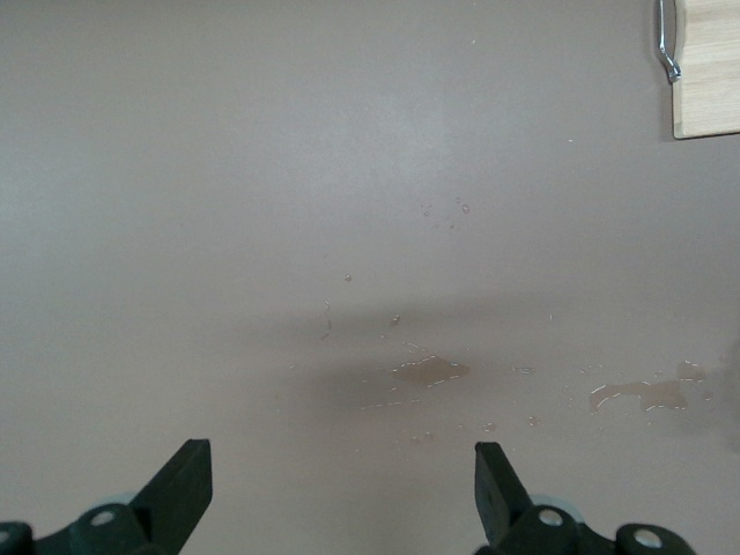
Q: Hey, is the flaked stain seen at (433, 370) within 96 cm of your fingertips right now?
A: yep
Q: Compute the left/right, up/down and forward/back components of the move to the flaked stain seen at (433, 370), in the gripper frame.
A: 8.1 cm right, 7.7 cm down and 37.2 cm forward
